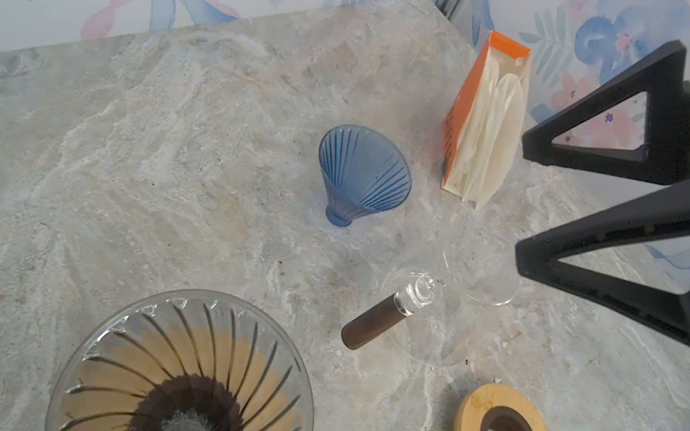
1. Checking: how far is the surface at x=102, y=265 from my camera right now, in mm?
approx. 373mm
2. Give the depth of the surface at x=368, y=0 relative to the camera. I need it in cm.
approx. 73.4cm
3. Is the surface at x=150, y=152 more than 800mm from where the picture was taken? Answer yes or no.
no
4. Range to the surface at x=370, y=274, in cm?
approx. 45.9cm
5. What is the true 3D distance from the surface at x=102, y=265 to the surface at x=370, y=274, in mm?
approx. 248mm
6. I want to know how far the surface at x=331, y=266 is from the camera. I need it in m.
approx. 0.448m
